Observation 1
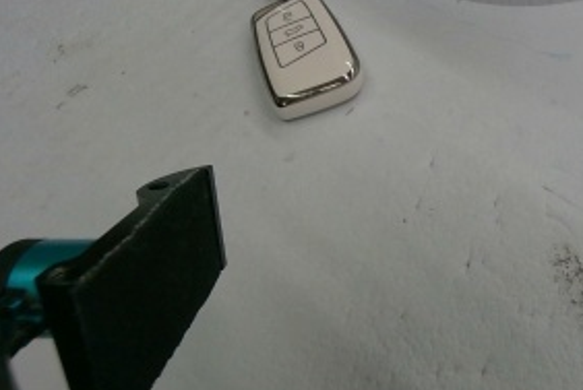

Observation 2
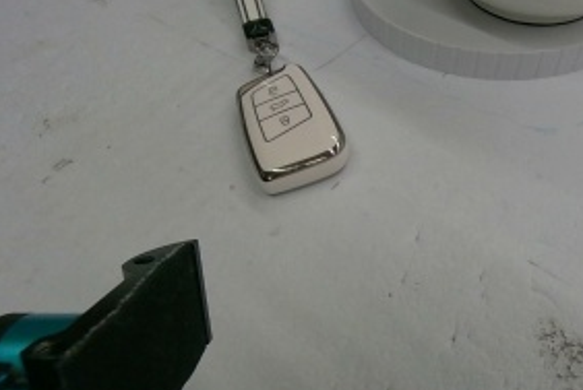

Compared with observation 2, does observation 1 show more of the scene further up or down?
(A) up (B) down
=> B
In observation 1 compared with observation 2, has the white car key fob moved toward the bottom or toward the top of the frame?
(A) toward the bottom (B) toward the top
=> B
